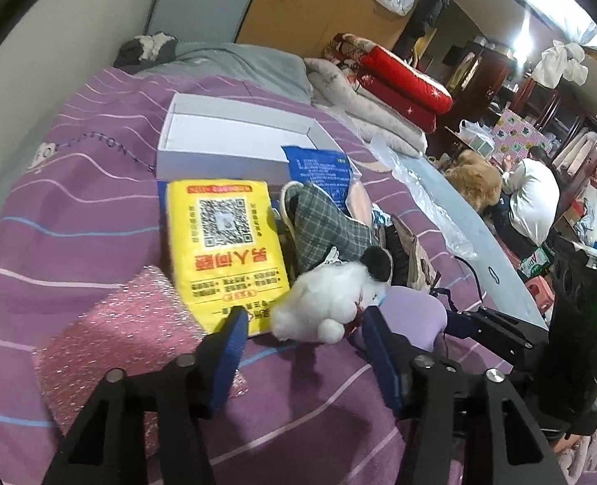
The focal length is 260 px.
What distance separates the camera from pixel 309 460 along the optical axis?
100 mm

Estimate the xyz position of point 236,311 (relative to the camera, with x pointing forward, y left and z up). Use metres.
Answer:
(0.114, 0.029, -0.032)

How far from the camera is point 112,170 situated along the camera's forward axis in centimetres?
19.2

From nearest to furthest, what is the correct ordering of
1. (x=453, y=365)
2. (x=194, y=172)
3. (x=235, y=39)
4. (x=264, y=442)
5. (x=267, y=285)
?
(x=453, y=365) < (x=264, y=442) < (x=267, y=285) < (x=194, y=172) < (x=235, y=39)

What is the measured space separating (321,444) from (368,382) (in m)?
0.055

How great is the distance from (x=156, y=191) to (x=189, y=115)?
0.774ft

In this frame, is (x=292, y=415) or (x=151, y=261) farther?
(x=151, y=261)

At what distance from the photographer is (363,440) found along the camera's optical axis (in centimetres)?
11.5

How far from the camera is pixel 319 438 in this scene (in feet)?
0.366

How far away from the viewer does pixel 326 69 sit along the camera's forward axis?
2.722 ft

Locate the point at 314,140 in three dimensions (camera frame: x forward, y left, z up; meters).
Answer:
(0.453, -0.029, 0.192)

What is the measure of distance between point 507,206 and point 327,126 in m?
1.481

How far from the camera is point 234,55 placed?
0.689 meters

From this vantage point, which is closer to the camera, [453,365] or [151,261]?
[453,365]

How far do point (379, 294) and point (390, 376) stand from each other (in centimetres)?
8.1

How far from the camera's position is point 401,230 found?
10.23 inches

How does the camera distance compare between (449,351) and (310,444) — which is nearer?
(310,444)

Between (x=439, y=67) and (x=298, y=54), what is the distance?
3322 mm

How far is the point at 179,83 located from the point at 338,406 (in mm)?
533

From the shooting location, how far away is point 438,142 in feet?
7.980

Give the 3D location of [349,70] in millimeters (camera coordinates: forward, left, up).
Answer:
(815, -194, 670)

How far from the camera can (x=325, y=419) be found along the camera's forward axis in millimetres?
122

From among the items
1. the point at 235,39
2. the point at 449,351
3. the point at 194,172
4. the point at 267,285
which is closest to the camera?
the point at 267,285
